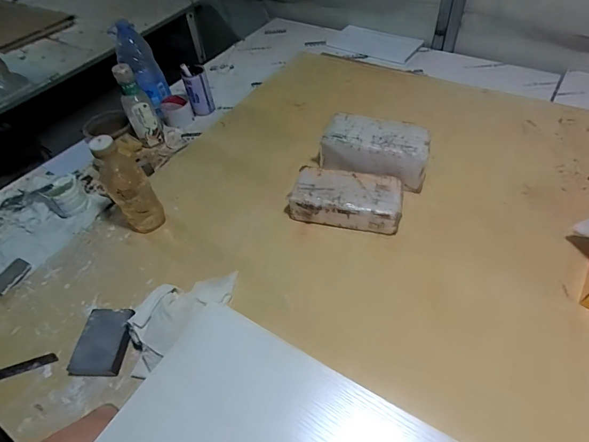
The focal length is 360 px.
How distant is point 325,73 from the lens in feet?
3.640

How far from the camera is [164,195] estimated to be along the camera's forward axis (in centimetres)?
74.2

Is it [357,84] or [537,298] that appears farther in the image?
[357,84]

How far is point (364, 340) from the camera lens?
554 mm

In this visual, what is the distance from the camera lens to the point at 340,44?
1.189 meters

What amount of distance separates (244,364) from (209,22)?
1.574 m

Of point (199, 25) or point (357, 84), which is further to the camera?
point (199, 25)

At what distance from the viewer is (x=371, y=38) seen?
118.6 cm

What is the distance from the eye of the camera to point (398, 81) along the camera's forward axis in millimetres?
1056

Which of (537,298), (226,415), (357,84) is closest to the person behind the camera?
(226,415)

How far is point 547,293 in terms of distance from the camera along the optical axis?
57.7cm

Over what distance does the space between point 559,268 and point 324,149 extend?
46.8 centimetres

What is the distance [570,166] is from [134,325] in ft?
2.924

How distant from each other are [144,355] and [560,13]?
1.299 meters

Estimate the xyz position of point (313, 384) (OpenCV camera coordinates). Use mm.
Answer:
(23, 197, 435)

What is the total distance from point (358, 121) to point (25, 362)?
725 millimetres

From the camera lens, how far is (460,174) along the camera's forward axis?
30.64 inches

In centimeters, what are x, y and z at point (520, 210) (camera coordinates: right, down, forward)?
(43.9, -2.1, 69.6)

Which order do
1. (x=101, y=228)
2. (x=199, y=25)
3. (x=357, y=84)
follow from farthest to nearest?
1. (x=199, y=25)
2. (x=357, y=84)
3. (x=101, y=228)

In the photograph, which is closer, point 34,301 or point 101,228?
point 34,301

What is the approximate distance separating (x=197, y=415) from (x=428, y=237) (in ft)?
1.591

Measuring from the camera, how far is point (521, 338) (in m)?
0.530

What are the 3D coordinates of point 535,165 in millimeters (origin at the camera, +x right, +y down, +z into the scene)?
(518, -118, 770)
